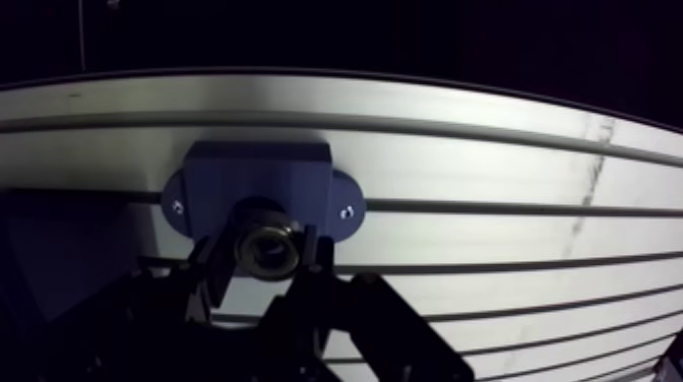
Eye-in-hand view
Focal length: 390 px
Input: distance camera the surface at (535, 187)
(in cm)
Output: Around 23.5 cm
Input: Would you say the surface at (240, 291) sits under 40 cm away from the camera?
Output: Yes
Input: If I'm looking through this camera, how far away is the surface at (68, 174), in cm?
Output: Around 20.4 cm
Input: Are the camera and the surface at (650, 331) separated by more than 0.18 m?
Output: Yes
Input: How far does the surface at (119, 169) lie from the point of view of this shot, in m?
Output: Around 0.206 m
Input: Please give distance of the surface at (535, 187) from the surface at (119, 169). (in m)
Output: Around 0.263 m
